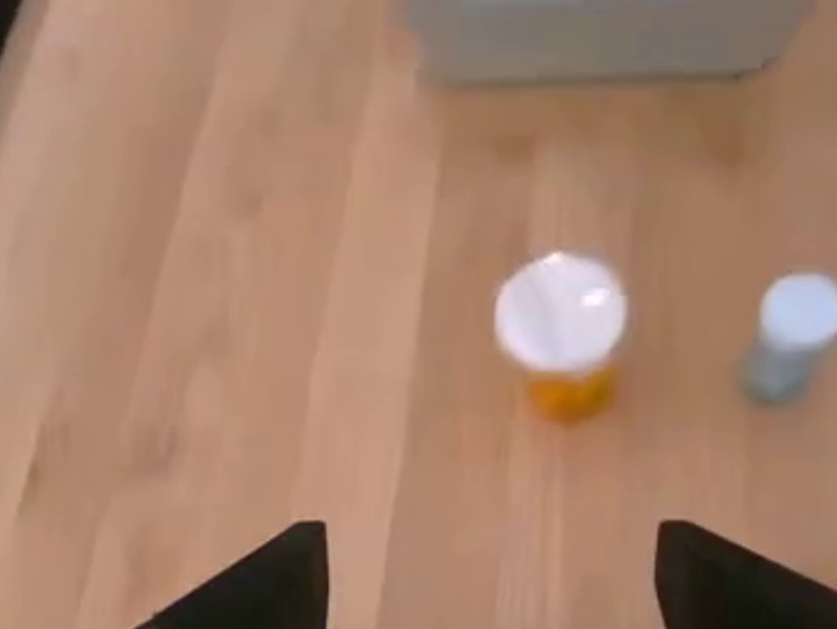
> To place the round white cap seen at (559, 303) at the small white-capped bottle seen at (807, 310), which direction across the image would it travel, left or right?
right
> Based on the photo, is the round white cap seen at (559, 303) too wide to grip with fingers that open to 0.7 inches? True or false?
True
> Based on the photo, is the small white-capped bottle narrow enough to grip with fingers that open to 2 inches? True or false?
True
